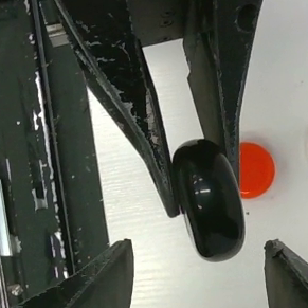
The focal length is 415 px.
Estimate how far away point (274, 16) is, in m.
0.364
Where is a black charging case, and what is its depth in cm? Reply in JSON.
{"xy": [207, 199], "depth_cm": 14.9}
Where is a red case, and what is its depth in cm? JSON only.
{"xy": [255, 169], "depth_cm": 35.3}
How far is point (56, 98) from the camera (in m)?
0.371
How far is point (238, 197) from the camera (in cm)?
15.4
